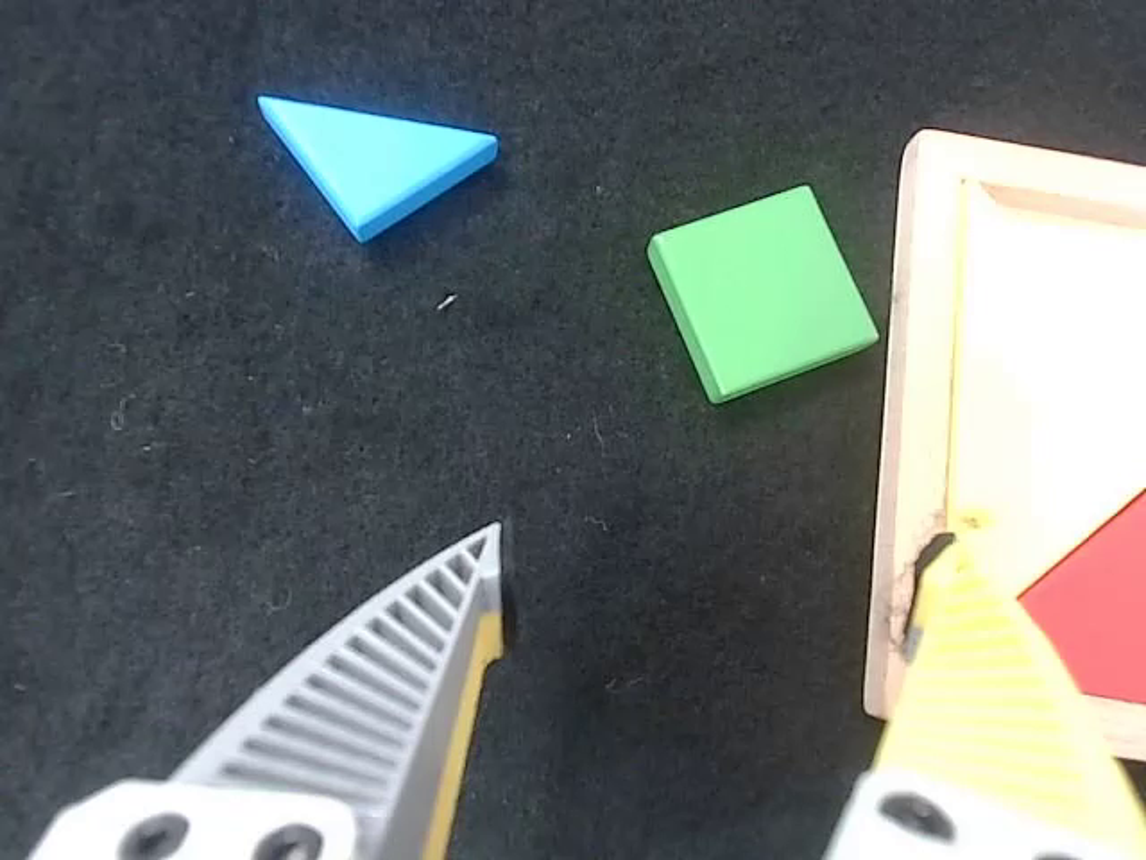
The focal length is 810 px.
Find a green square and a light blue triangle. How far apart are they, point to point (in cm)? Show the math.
Green square: pixel (767, 291), depth ≈ 16.1 cm
Light blue triangle: pixel (378, 158), depth ≈ 16.2 cm
Offset in the image plane ≈ 8.1 cm
Depth offset = 16.2 - 16.1 = 0.1 cm
Distance = sqrt(offset in the image plane^2 + depth offset^2) = sqrt(8.1^2 + 0.1^2) = 8.1 cm
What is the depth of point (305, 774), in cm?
8.2
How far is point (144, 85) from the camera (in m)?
0.168
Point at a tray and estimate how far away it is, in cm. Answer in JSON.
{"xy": [915, 412], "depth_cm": 16.1}
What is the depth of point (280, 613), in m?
0.148
